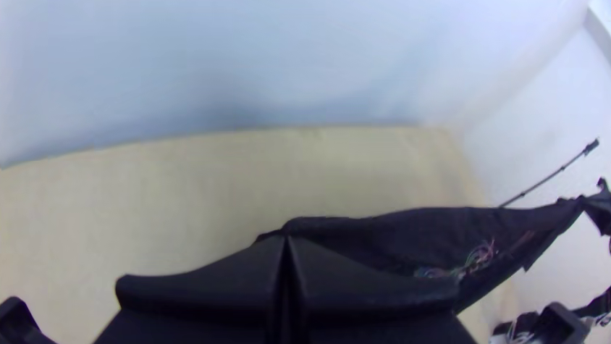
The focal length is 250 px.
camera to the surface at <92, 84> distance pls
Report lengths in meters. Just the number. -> 0.212
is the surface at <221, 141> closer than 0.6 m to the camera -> Yes
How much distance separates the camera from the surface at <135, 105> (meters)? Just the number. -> 0.282
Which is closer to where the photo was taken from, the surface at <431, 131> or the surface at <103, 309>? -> surface at <103, 309>
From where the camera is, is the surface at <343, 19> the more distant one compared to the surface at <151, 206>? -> Yes
